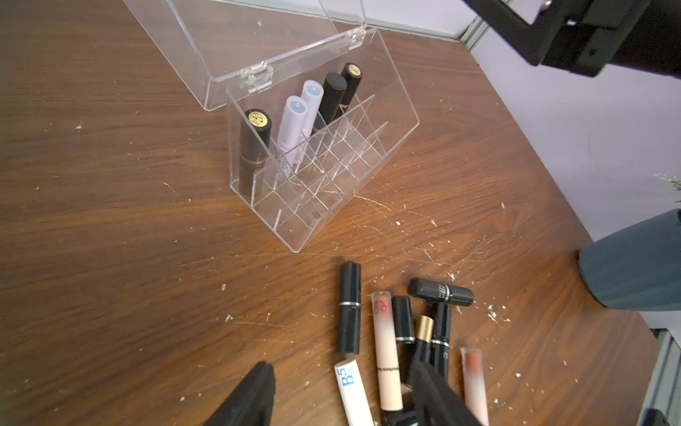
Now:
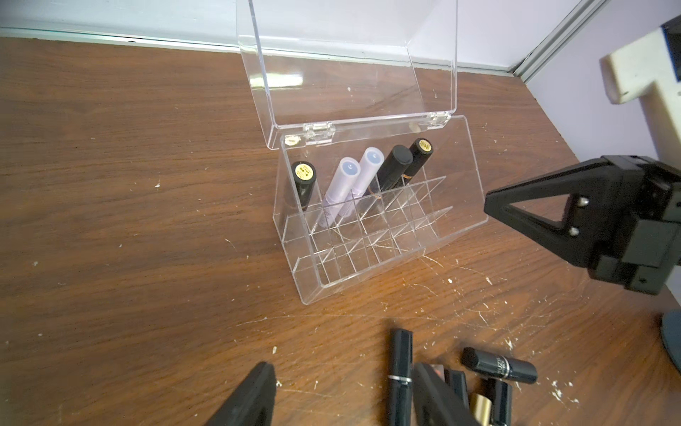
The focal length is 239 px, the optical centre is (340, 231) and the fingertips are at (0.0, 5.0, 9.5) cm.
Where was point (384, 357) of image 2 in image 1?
[336, 289]
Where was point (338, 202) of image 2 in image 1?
[294, 147]
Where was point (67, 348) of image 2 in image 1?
out of view
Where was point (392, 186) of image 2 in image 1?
[334, 117]
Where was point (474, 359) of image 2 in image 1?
[418, 286]
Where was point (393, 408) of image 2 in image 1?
[344, 331]
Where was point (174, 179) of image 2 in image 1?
[99, 121]
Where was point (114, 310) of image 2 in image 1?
[36, 253]
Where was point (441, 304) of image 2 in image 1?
[389, 243]
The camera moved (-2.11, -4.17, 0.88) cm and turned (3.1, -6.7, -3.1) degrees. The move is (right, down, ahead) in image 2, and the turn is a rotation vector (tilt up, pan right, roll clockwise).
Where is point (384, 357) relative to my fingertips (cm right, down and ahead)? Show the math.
In image 1: (336, 289)
Lens distortion: small, but non-square pixels can throw off triangulation
Depth ≈ 22.1 cm
Right of the camera ≈ 4.1 cm
Down from the camera ≈ 10.8 cm
From the fingertips = (right, down, depth) - fingertips = (4.1, 10.8, 22.1) - (0.0, 5.0, 9.5) = (4.1, 5.8, 12.6) cm
Is that point where the fingertips would close? no
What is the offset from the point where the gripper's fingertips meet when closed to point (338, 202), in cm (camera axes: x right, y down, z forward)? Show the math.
In image 1: (294, 147)
Lens distortion: small
Without the rotation = (294, 147) rotated by (-3.1, 6.7, 3.1) degrees = (327, 161)
Parallax in y = 161 - 202 = -41 px
Pixels from centre = 161 - 231 = -70 px
Depth = (focal length * move down - pixels from centre * move ahead) / parallax = (239 * (-4.17) - (-70) * 0.88) / (-41) = (-996.63 - (-61.6)) / (-41) = -935.03 / (-41) = 22.8 cm
Right of the camera ≈ -0.2 cm
Down from the camera ≈ -2.5 cm
From the fingertips = (right, down, depth) - fingertips = (-0.2, -2.5, 22.8) - (0.0, 5.0, 9.5) = (-0.2, -7.5, 13.3) cm
Is that point where the fingertips would close? no
